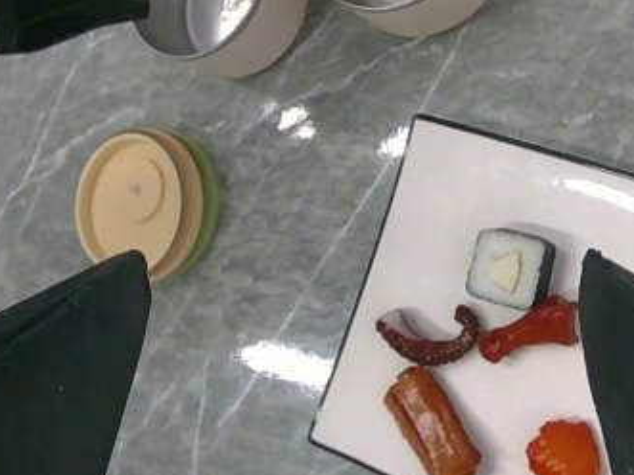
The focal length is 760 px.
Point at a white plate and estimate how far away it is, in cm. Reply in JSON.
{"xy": [468, 180], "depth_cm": 45.0}
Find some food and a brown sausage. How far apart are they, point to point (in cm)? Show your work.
Food: pixel (510, 267), depth: about 42.0 cm
Brown sausage: pixel (420, 407), depth: about 43.8 cm
Difference in the image plane: about 9.7 cm
Depth difference = 43.8 - 42.0 = 1.8 cm
Distance = sqrt(difference in the image plane^2 + depth difference^2) = sqrt(9.7^2 + 1.8^2) = 9.9 cm
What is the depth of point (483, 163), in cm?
44.7
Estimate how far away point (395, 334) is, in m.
0.448
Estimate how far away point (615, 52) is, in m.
0.441
